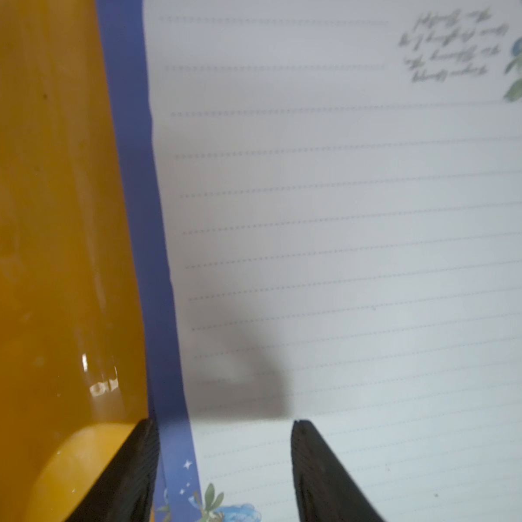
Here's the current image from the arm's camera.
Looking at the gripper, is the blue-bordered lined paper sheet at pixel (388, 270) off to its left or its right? Right!
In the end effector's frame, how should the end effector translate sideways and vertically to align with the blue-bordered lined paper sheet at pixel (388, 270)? 0.053 meters to the right / 0.045 meters up.
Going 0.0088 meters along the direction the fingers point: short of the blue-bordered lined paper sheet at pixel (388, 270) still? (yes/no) Yes.
